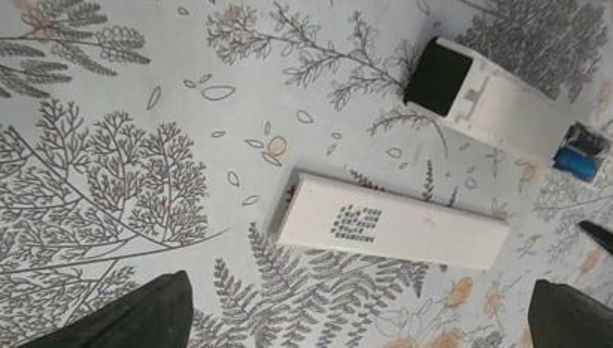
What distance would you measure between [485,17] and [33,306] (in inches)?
7.83

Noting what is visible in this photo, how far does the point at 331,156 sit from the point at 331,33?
4.7cm

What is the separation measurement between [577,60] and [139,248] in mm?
230

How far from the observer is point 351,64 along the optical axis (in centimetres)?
23.3

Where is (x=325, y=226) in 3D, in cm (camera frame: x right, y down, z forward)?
(0.8, 2.1, 25.0)

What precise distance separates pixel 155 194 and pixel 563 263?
0.289 m

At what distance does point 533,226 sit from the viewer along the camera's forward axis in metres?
0.357

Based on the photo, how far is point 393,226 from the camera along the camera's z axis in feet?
0.906

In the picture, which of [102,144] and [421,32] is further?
[421,32]

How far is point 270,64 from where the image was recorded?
0.215m

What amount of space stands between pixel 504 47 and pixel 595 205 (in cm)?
16.7

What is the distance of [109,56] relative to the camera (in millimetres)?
184

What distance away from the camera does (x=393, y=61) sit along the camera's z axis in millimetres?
245

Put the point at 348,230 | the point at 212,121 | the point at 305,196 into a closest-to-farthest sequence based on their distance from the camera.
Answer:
the point at 212,121 → the point at 305,196 → the point at 348,230

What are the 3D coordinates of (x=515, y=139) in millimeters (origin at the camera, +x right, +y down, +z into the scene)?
(90, -15, 269)

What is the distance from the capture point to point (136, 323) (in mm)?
119

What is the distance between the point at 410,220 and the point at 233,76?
113mm

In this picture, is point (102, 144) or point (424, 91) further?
point (424, 91)

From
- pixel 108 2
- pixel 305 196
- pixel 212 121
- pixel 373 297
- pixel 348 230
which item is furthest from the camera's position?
pixel 373 297

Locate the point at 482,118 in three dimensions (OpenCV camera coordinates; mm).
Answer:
(70, -22, 250)

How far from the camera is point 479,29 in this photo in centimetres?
26.4

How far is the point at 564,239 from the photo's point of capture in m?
0.385

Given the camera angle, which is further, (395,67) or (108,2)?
(395,67)
